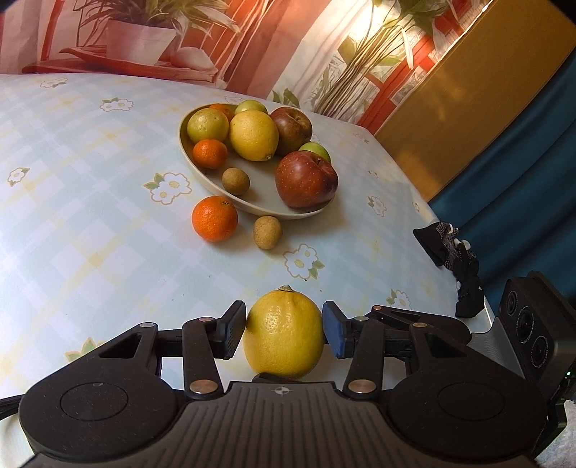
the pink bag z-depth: not found
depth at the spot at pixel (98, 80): 27.2 cm
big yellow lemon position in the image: (284, 346)
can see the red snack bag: no
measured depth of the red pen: not found
